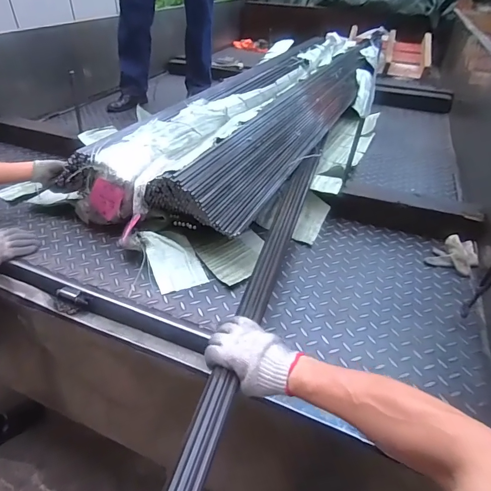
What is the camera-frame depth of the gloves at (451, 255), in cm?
105.3
